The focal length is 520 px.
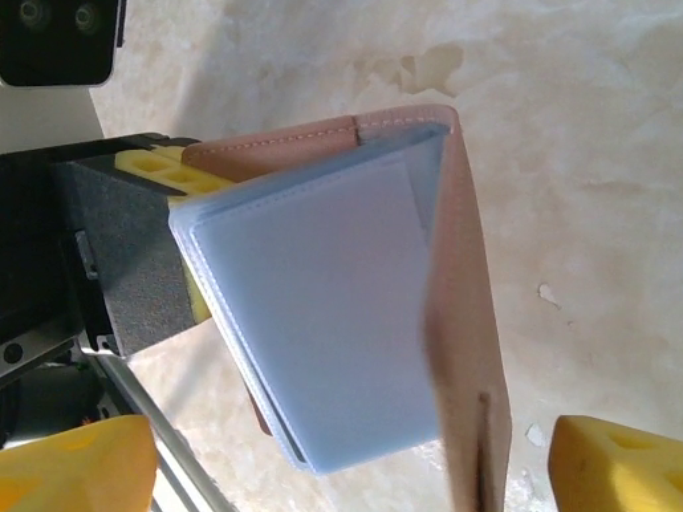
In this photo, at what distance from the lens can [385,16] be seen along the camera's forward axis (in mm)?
290

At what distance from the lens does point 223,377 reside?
34.6 centimetres

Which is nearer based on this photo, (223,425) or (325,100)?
(325,100)

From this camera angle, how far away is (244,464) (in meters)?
0.319

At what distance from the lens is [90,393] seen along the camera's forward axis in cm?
45.7

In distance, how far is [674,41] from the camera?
0.184 meters

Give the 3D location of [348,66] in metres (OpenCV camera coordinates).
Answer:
(0.004, -0.112, 0.306)

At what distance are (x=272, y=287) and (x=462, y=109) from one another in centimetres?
17.1

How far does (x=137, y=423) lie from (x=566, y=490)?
74mm

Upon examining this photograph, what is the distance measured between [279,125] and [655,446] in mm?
305

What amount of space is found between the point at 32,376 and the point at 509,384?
1.302 ft

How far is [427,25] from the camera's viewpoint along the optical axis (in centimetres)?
26.7

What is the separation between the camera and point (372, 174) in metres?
0.099

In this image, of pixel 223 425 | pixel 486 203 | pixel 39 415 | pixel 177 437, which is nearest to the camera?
pixel 486 203

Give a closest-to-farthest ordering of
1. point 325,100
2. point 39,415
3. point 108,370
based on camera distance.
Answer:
point 325,100, point 39,415, point 108,370

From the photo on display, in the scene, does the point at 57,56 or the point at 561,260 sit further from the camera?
the point at 561,260

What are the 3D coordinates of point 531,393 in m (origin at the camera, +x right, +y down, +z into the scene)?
(0.074, 0.054, 0.203)

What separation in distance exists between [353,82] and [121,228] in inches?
7.79

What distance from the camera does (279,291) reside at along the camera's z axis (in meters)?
0.110

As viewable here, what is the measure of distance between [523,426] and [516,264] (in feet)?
0.210

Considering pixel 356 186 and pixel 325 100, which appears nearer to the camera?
pixel 356 186

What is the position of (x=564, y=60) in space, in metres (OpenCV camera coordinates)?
(0.093, -0.081, 0.212)

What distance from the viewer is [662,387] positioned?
0.172 m
